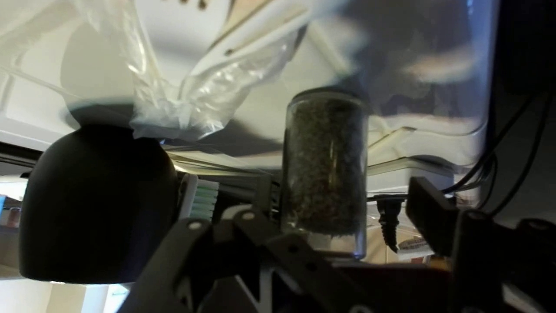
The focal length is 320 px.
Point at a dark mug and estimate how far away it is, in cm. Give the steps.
Location: (100, 204)
Edge pixels: (92, 284), (106, 124)
Size in the image = sqrt((106 - 92)**2 + (284 - 124)**2) = 161 px
Real size ~ 10.4 cm
Distance = focal length * real size / size in the image = 320 * 10.4 / 161 = 20.7 cm
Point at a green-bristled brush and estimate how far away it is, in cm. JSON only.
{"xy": [202, 197], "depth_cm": 28.5}
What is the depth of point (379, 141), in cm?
20.5
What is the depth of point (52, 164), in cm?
20.2
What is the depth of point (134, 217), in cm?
21.2
